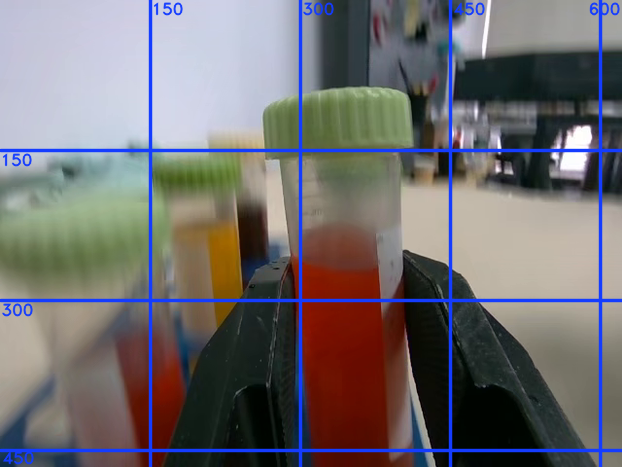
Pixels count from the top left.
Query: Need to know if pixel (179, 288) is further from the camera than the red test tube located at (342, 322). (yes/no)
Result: yes
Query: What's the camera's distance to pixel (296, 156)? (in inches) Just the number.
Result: 3.1
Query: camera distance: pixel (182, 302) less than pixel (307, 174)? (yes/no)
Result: no
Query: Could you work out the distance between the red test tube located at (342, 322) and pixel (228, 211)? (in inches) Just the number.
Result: 3.2
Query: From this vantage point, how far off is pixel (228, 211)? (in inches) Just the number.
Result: 5.9
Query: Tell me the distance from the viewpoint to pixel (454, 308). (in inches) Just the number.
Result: 2.7
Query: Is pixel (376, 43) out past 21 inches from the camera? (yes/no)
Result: yes
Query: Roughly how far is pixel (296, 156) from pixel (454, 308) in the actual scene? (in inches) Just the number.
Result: 1.7
